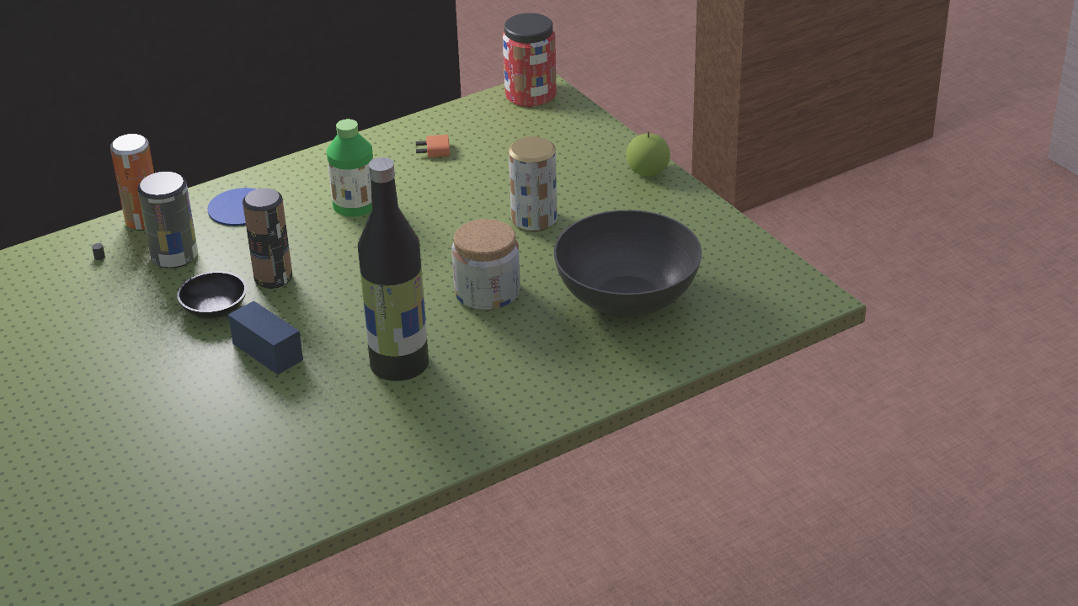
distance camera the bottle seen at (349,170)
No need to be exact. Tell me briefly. I'd estimate 2.5 metres.
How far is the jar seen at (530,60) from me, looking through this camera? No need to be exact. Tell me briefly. Looks like 2.8 metres.
